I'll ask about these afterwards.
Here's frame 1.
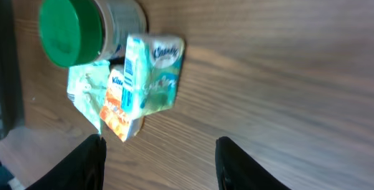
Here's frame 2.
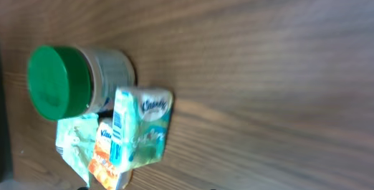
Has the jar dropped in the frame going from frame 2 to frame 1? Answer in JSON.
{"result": "no"}

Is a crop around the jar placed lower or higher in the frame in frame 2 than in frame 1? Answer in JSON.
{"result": "lower"}

